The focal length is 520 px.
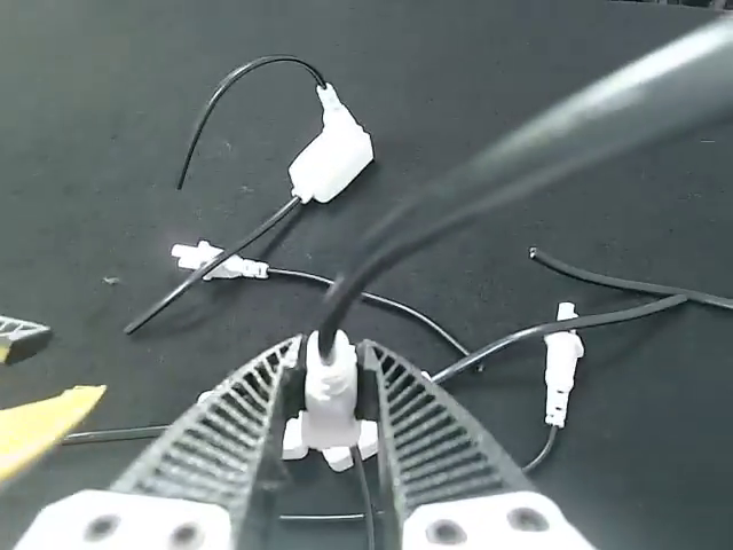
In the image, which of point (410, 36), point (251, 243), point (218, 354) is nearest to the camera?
point (218, 354)

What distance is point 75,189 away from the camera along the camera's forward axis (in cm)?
35.4

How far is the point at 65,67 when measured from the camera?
0.431 m

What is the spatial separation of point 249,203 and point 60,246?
0.124 meters

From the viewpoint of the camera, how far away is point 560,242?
268 millimetres

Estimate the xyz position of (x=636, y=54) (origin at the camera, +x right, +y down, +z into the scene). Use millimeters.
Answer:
(173, -133, 328)

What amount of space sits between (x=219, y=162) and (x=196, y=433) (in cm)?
27.6

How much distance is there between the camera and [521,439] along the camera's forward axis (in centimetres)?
22.3

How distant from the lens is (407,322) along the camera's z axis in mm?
260

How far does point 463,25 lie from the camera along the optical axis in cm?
36.9

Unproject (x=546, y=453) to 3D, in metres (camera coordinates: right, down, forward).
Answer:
(0.078, 0.078, 0.218)

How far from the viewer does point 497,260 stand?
269mm

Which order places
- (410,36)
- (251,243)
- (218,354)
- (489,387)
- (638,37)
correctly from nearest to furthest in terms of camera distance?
(489,387)
(218,354)
(251,243)
(638,37)
(410,36)

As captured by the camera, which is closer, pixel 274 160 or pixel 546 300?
pixel 546 300

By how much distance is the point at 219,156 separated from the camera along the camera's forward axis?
13.59 inches

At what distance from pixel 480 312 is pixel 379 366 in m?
0.152

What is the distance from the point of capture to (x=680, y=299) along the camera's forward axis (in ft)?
0.791

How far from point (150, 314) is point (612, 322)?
23.2 cm

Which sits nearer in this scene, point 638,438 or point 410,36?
point 638,438

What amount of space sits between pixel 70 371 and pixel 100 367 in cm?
1.7

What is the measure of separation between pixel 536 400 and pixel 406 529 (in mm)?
174

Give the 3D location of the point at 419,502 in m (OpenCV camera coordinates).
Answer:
(0.009, 0.036, 0.079)

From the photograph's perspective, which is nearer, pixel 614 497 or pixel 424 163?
pixel 614 497
